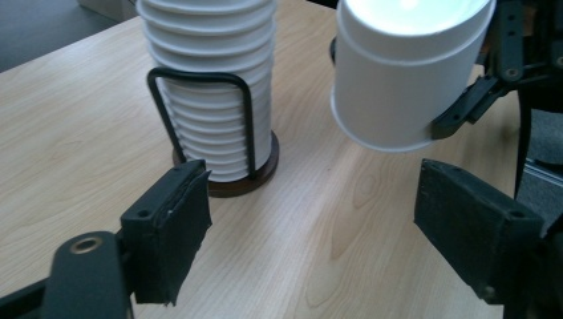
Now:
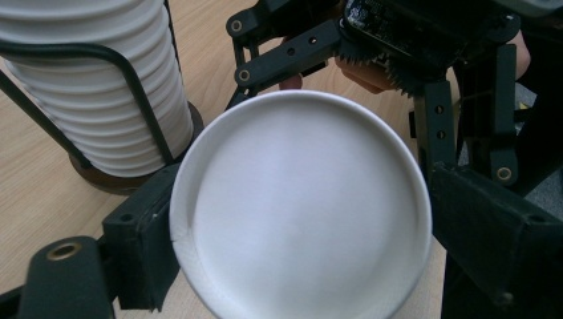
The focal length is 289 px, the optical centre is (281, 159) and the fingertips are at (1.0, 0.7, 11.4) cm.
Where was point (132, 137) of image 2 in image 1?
[231, 147]
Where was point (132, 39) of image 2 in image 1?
[252, 71]
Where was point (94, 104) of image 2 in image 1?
[213, 117]
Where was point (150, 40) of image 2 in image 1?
[263, 73]
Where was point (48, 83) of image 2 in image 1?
[186, 99]
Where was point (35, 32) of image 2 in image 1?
[192, 64]
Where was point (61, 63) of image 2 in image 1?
[202, 85]
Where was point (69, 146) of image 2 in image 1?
[179, 151]
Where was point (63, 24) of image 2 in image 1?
[213, 59]
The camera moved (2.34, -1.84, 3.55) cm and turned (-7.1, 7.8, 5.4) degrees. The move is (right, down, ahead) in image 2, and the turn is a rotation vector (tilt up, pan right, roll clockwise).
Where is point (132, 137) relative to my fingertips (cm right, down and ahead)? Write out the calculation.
In image 1: (231, 147)
Lens distortion: small
Corrected for the turn = (231, 147) rotated by (7.1, -7.8, -5.4) degrees = (186, 117)
Disparity in x = 186 - 132 = 54 px
Pixels from centre = 186 - 281 = -95 px
Depth = (focal length * move right - pixels from centre * move ahead) / disparity = (289 * 2.34 - (-95) * 3.55) / 54 = (676.26 - (-337.25)) / 54 = 1013.51 / 54 = 18.8 cm
Right of the camera ~ -9.9 cm
Down from the camera ~ -1.4 cm
Offset = (right, down, depth) - fingertips = (-9.9, -1.4, 18.8) - (1.0, 0.7, 11.4) = (-10.9, -2.1, 7.4) cm
Between the fingers? no
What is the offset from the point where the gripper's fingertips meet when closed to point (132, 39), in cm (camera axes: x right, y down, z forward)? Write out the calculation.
In image 1: (252, 71)
Lens distortion: small
Corrected for the turn = (252, 71) rotated by (7.1, -7.8, -5.4) degrees = (198, 33)
Disparity in x = 198 - 132 = 66 px
Pixels from centre = 198 - 281 = -83 px
Depth = (focal length * move right - pixels from centre * move ahead) / disparity = (289 * 2.34 - (-83) * 3.55) / 66 = (676.26 - (-294.65)) / 66 = 970.91 / 66 = 14.7 cm
Right of the camera ~ -7.7 cm
Down from the camera ~ -6.2 cm
Offset = (right, down, depth) - fingertips = (-7.7, -6.2, 14.7) - (1.0, 0.7, 11.4) = (-8.7, -6.9, 3.3) cm
Between the fingers? no
